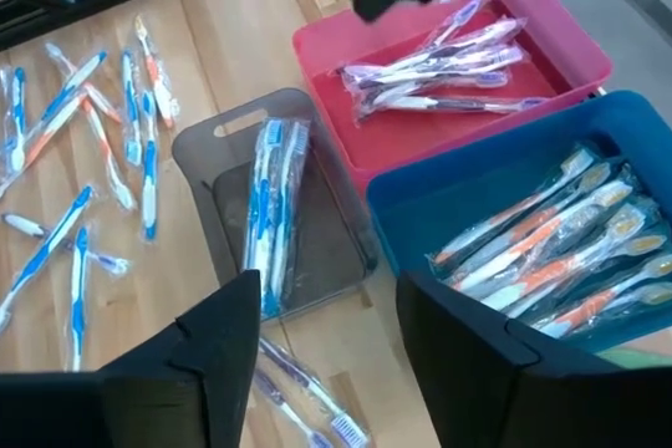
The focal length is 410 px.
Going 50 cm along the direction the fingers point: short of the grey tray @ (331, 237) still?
No.
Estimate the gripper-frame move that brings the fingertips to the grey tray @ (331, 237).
2.0 cm to the right, 10.2 cm down and 27.6 cm forward.
